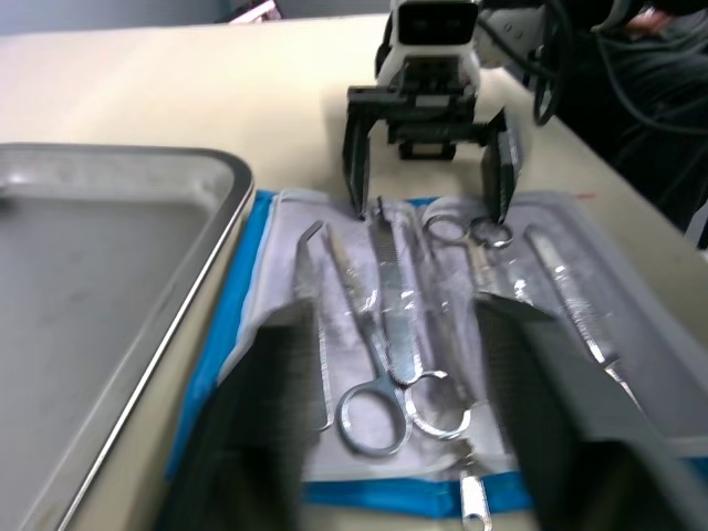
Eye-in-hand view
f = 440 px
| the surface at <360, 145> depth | 244 millimetres |
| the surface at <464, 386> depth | 158 millimetres |
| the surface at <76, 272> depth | 223 millimetres |
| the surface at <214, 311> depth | 192 millimetres |
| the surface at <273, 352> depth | 74 millimetres |
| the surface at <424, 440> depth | 144 millimetres |
